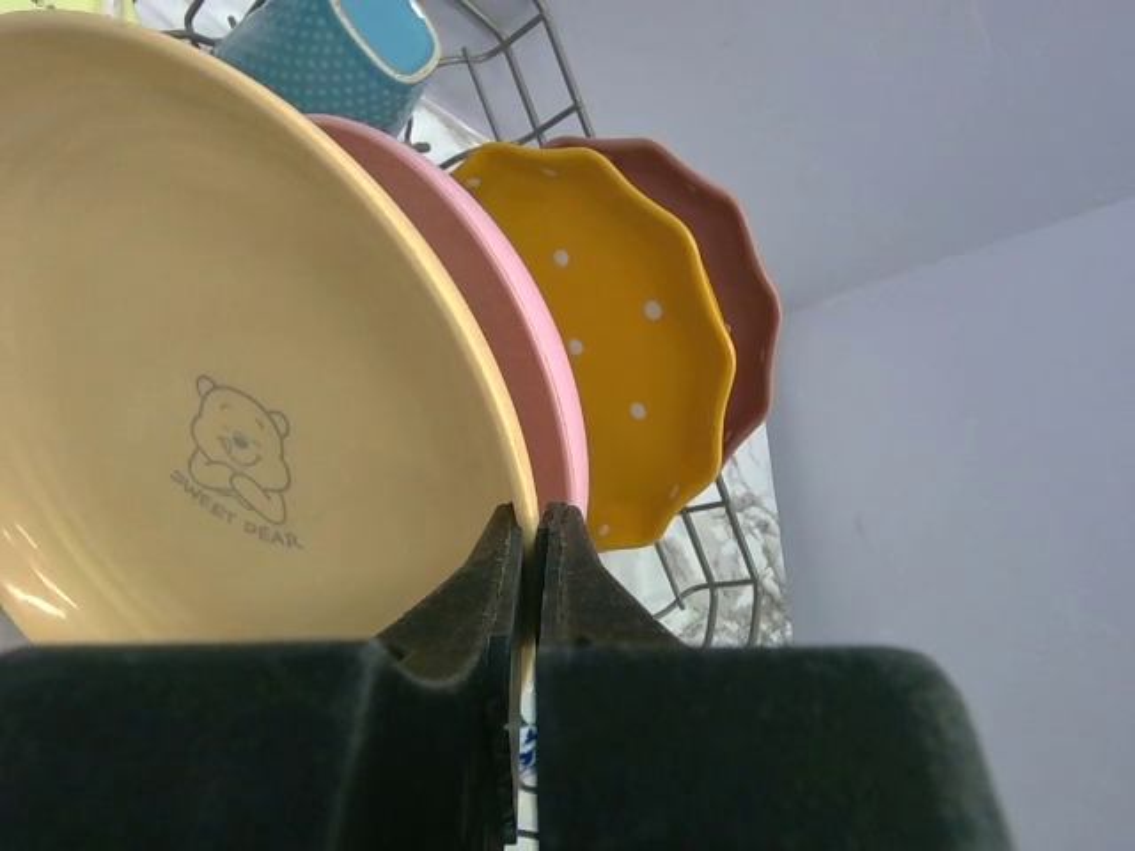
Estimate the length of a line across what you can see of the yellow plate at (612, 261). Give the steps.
Real size ≈ 16.0 cm
Edges: (552, 150), (686, 500)
Apparent size = √((686 − 552)² + (500 − 150)²) = 375 px
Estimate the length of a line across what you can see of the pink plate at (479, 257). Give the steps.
Real size ≈ 11.5 cm
Edges: (384, 133), (588, 478)
Apparent size = √((588 − 384)² + (478 − 133)²) = 401 px
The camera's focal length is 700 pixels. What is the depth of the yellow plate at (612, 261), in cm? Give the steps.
Depth = focal length × real size ÷ apparent size = 700 × 16.0 ÷ 375 = 29.9 cm
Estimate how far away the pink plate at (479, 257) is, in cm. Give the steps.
Depth = focal length × real size ÷ apparent size = 700 × 11.5 ÷ 401 = 20.1 cm
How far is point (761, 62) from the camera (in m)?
0.462
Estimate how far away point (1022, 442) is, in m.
0.630
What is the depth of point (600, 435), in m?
0.336
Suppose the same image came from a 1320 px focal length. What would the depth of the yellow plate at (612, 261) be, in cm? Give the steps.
Depth = focal length × real size ÷ apparent size = 1320 × 16.0 ÷ 375 = 56.3 cm
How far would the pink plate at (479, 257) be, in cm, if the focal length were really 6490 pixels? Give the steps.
Depth = focal length × real size ÷ apparent size = 6490 × 11.5 ÷ 401 = 186.1 cm
